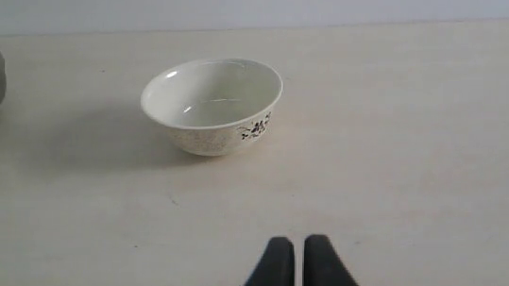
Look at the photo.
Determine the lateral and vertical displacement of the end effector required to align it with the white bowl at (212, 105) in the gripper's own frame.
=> Left: 85 mm, down: 55 mm.
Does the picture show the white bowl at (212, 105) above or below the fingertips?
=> Above.
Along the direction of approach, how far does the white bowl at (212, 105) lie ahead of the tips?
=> 357 mm.
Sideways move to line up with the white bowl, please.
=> Left: 85 mm.
